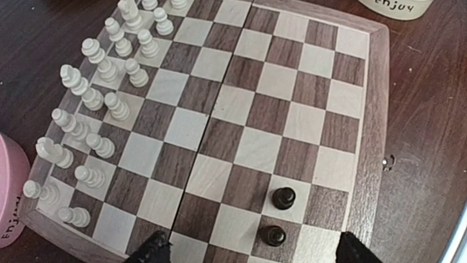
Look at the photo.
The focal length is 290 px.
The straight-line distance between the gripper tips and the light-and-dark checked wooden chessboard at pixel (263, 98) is 0.148 m.
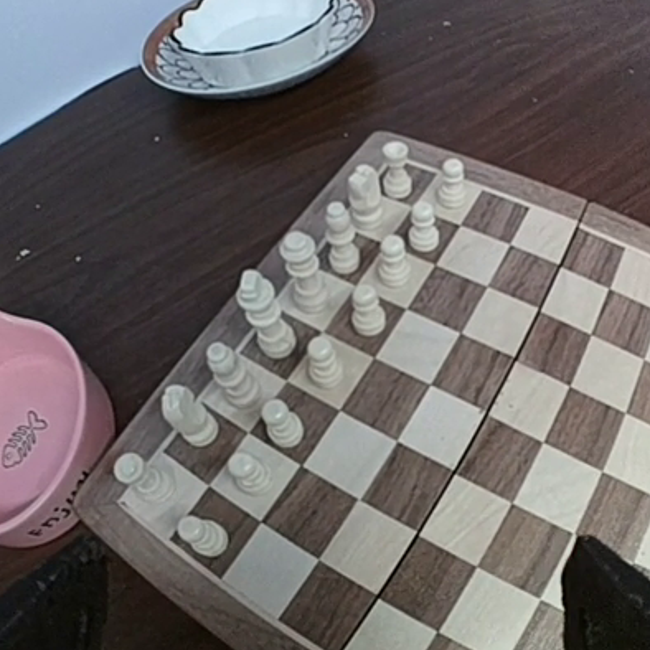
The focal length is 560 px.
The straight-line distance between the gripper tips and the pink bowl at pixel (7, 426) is 0.267 m.
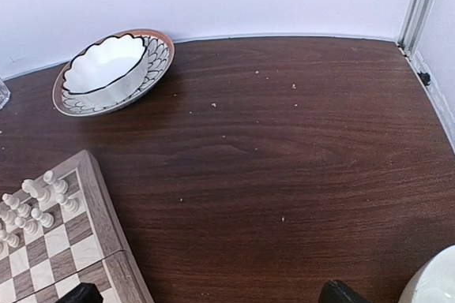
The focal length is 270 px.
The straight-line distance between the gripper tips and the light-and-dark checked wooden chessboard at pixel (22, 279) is 0.255 m.
